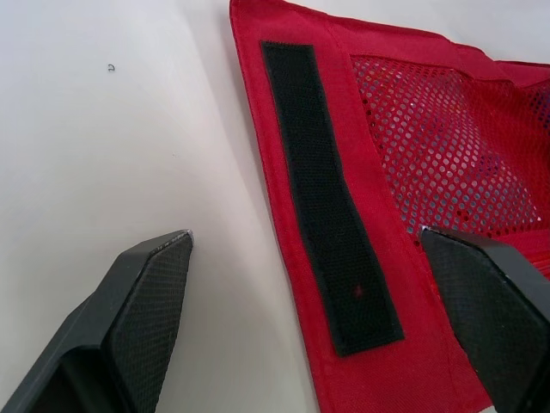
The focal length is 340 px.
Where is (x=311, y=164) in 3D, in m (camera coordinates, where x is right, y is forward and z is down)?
(0.012, 0.119, -0.015)

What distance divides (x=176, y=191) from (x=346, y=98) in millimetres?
78

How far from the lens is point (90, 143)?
0.101 meters

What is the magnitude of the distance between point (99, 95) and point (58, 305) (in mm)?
65

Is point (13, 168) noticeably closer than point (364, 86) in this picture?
Yes

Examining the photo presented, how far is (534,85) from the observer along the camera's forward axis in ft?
0.678

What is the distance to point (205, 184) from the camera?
107 mm

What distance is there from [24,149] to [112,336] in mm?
67

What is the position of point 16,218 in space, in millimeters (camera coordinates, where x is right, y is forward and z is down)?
(-67, 86, 3)

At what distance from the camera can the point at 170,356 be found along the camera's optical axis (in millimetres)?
84

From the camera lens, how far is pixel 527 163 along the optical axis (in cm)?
17.3

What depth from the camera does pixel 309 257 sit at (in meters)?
0.106

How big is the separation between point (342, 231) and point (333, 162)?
0.027 meters

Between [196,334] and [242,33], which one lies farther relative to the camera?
[242,33]

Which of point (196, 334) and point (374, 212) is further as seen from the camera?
point (374, 212)

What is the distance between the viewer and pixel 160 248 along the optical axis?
81 millimetres

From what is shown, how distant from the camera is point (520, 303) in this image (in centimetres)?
6.0

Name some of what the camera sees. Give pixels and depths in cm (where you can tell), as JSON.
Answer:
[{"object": "mesh pocket", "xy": [447, 154]}, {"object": "black velcro strip", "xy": [327, 240], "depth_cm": 10.9}]
